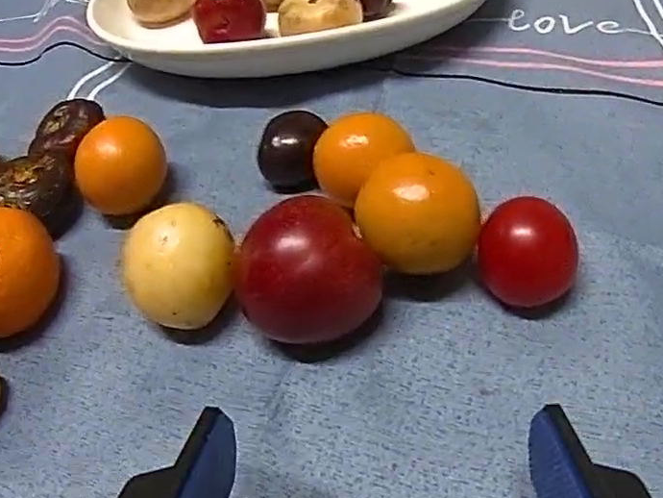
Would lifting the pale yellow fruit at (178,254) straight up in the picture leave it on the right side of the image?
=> no
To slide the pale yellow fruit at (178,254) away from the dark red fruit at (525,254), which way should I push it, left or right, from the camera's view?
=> left
